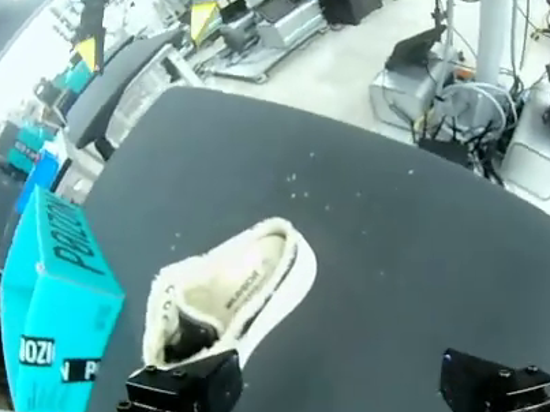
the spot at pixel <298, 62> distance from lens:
180.4 centimetres
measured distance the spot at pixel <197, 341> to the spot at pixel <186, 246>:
17.5 centimetres
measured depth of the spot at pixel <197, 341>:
22.6 centimetres
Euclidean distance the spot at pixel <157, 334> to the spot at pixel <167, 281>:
5.2 centimetres
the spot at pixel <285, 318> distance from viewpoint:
27.3 centimetres
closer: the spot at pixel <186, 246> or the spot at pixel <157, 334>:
The spot at pixel <157, 334>
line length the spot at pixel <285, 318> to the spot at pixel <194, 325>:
9.5 centimetres
